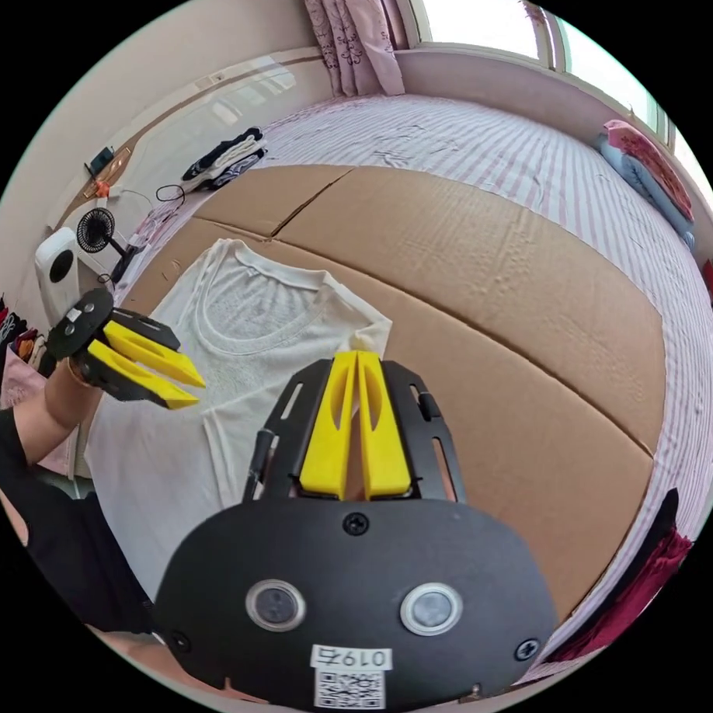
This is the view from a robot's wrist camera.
Prompt: Let me know the depth of the spot at pixel (322, 351). Report lengths in millimetres. Roughly is fine. Leave out the unit.
Response: 239

Prompt: Quick one: depth of the spot at pixel (167, 302)? Report lengths in millimetres. Roughly is fine. Leave out the unit.
Response: 360

Prompt: Is the spot at pixel (287, 252) out past 200 mm from the camera? Reply YES or NO.
Response: YES

Prompt: Say the depth of the spot at pixel (393, 353). Report lengths in millimetres. Roughly is fine. Leave out the unit.
Response: 231

